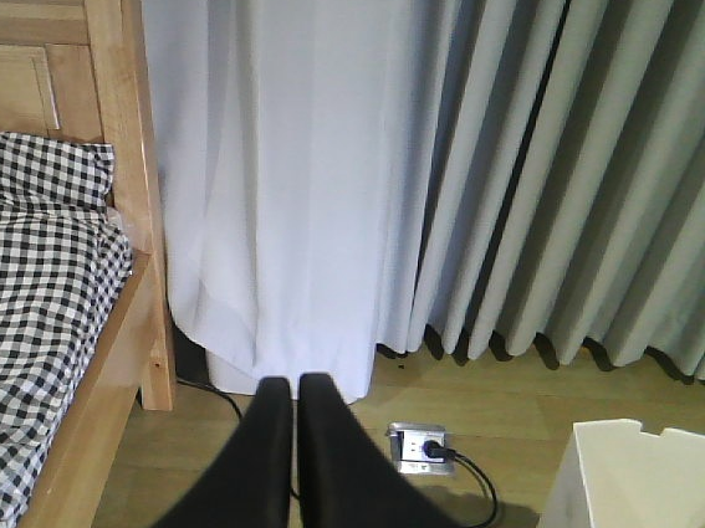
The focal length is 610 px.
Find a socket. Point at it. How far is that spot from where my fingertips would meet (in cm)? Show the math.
Where the fingertips would meet: pixel (294, 417), depth ≈ 12.0 cm
Socket: pixel (408, 437), depth ≈ 126.0 cm
Forward = object depth - fingertip depth = 126.0 - 12.0 = 114.0 cm
Right of the fingertips ≈ 23.4 cm
Down from the fingertips ≈ 32.6 cm
Distance = sqrt(forward^2 + right^2 + down^2) = sqrt(114.0^2 + 23.4^2 + 32.6^2) = 120.9 cm
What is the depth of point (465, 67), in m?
1.08
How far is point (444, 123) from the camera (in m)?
1.16
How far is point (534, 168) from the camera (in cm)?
116.7
